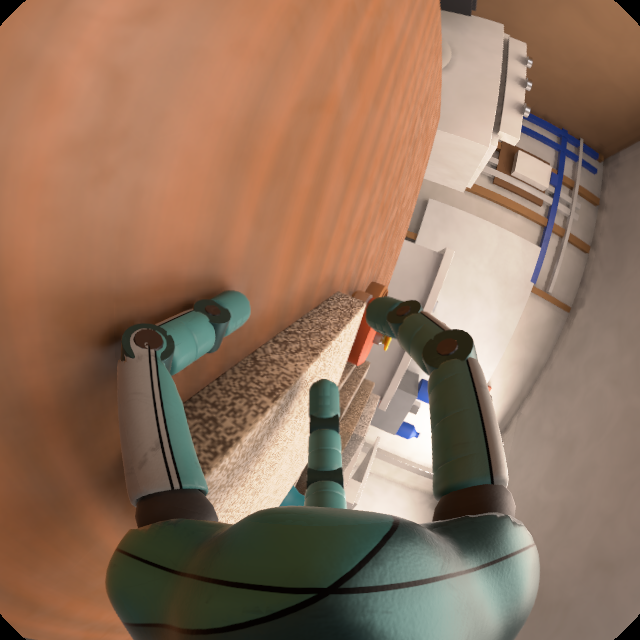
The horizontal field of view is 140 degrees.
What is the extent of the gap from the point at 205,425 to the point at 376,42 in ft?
1.020

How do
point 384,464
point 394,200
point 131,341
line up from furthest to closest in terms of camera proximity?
point 384,464 > point 394,200 > point 131,341

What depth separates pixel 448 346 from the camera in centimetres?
7.8

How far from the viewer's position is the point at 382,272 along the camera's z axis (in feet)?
2.164

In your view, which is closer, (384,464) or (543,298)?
(543,298)

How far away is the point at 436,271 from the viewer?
1.301m

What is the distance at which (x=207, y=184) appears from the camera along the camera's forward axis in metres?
0.087

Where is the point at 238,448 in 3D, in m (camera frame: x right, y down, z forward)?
(-0.040, 0.063, 0.114)

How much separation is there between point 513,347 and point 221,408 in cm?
288.5

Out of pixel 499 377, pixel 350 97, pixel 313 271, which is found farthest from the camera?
pixel 499 377

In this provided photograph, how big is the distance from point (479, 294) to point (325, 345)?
2.440m

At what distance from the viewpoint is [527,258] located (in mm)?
1861

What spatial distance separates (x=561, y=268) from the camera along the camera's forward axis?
70.51 inches

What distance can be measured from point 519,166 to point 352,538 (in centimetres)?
275.5

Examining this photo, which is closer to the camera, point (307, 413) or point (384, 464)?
point (307, 413)

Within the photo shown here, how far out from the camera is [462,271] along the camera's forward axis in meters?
2.147

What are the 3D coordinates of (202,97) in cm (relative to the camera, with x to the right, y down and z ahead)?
(-4.1, -7.8, 6.2)

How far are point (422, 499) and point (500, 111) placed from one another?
4.009 m

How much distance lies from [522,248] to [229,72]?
2688 millimetres

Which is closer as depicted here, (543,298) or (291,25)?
(291,25)

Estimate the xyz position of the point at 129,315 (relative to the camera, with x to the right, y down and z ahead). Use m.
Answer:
(-0.069, -0.002, 0.077)

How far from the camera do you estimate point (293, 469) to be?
328 millimetres

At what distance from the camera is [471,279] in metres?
2.129
